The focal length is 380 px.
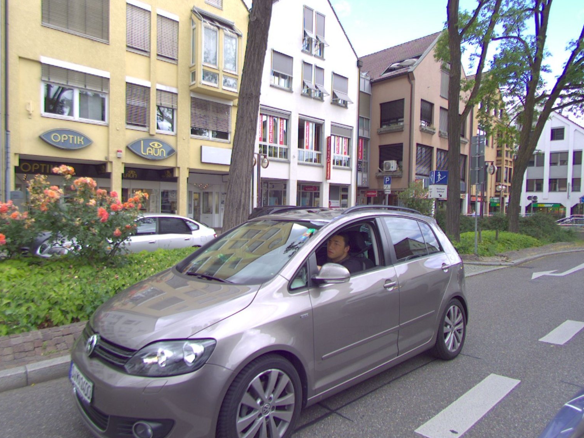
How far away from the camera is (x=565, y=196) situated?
5216 cm

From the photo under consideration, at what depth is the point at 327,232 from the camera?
3.05 metres

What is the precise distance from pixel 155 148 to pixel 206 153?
2725 millimetres

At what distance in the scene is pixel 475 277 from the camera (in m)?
9.54

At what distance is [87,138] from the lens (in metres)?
15.3

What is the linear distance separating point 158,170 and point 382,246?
18423 mm

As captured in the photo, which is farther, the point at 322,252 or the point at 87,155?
the point at 87,155

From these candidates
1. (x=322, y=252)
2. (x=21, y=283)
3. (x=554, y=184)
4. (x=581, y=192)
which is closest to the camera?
(x=322, y=252)

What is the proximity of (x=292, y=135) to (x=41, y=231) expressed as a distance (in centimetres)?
1955

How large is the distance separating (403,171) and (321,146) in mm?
7398

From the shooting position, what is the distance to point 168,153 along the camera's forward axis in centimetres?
1793

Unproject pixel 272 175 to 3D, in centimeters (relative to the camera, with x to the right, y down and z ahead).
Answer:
(-121, -246, 2269)

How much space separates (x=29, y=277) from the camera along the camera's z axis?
4.69 metres

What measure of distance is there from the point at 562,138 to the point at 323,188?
4311cm

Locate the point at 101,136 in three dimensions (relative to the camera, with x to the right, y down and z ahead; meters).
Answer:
(-8.16, -3.40, 15.90)

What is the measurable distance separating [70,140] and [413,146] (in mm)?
22897

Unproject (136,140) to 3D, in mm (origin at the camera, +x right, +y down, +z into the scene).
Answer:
(-6965, -3360, 16714)

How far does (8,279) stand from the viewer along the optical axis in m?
4.59

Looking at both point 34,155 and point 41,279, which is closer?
point 41,279

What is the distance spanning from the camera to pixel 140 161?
17.1 meters

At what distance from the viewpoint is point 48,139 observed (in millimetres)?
14323

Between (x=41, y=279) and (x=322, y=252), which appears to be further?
(x=41, y=279)

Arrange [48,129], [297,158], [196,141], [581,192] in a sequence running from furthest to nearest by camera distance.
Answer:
[581,192] > [297,158] > [196,141] > [48,129]
